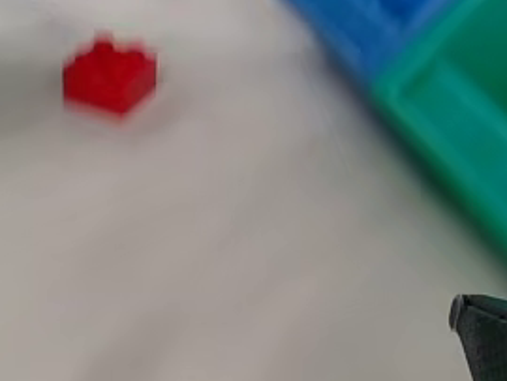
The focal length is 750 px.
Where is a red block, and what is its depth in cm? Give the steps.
Position in the image: (111, 79)
Endpoints: (70, 62), (152, 89)
Apparent size = √((152 - 70)² + (89 - 62)²) = 86 px
Real size ≈ 3.7 cm
Depth = focal length · real size / apparent size = 750 · 3.7 / 86 = 32.3 cm
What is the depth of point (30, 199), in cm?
27.2
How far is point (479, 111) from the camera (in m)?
0.25
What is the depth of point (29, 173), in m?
0.28
